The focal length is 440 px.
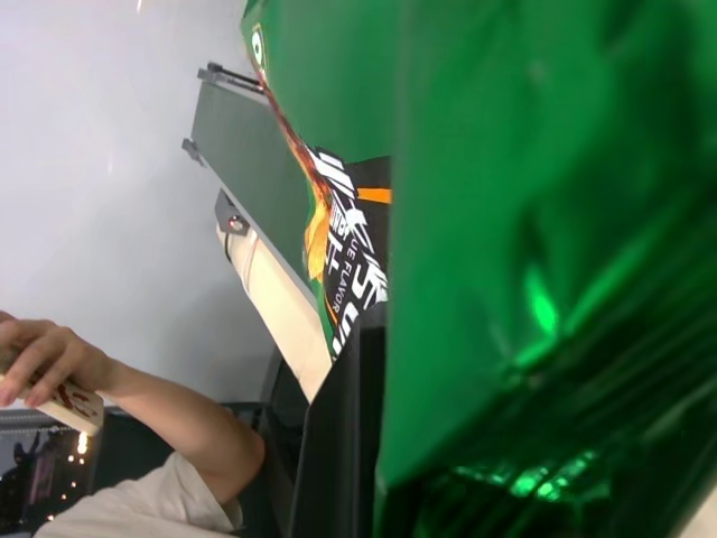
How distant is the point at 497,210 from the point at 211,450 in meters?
0.655

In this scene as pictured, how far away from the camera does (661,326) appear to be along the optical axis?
2.54 inches

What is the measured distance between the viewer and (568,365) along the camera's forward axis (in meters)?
0.064

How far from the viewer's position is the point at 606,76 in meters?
0.068

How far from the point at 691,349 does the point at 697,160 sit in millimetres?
28

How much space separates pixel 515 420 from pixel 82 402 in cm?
52.8

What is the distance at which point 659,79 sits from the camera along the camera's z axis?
0.219 ft

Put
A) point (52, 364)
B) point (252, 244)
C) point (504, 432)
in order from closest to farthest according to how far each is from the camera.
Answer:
point (504, 432) → point (52, 364) → point (252, 244)

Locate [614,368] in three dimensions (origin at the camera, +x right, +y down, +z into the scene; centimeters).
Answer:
(3.7, 1.4, 6.3)

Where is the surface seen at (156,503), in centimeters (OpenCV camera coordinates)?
(-28.6, 32.4, 61.3)

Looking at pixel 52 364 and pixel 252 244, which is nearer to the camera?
pixel 52 364

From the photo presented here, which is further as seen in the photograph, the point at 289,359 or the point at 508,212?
the point at 289,359

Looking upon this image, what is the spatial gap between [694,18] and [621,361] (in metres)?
0.053

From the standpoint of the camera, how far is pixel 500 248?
0.230 ft

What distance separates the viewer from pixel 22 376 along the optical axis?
406mm

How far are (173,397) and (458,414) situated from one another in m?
0.606

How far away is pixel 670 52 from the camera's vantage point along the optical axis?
0.219ft

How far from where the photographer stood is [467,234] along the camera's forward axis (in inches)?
2.92

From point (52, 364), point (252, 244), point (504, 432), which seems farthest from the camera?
point (252, 244)

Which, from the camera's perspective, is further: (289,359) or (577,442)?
(289,359)

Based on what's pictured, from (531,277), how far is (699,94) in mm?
37

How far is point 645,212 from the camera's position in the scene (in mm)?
66

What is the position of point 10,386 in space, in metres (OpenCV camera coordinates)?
(-0.319, 0.103, 0.397)
